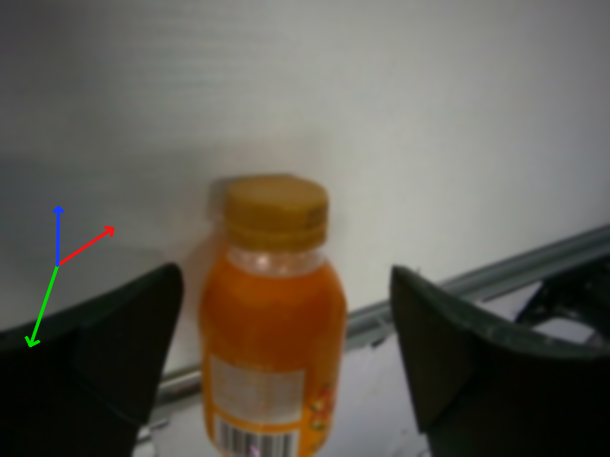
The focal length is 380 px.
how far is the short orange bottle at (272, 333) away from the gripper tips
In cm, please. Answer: 2.5 cm
